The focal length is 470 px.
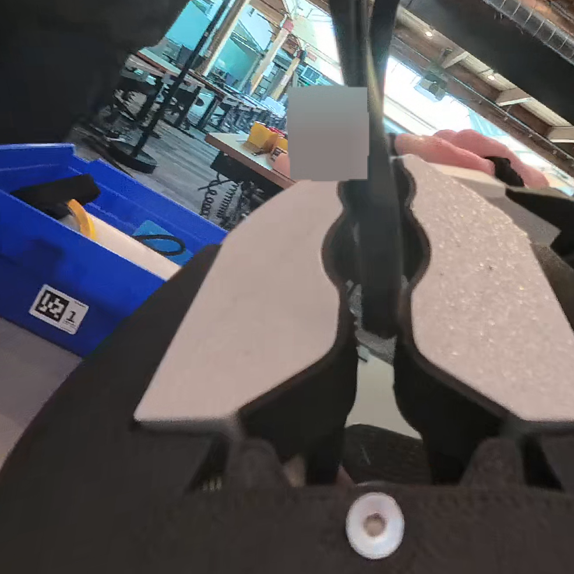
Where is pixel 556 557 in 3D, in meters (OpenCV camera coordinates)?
(0.027, 0.026, 0.048)

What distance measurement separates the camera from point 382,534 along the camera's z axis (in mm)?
56

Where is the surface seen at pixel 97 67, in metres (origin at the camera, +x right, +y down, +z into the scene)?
(-0.358, -0.436, 0.943)

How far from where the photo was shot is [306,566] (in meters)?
0.052

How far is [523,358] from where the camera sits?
0.224 feet

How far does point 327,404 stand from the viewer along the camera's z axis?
75 millimetres

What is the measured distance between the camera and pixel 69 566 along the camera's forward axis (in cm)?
5.8

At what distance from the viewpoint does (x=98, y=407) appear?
0.245 ft

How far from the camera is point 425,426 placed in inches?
3.04

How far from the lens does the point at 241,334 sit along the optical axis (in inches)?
3.15

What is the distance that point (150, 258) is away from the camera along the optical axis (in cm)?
52.2
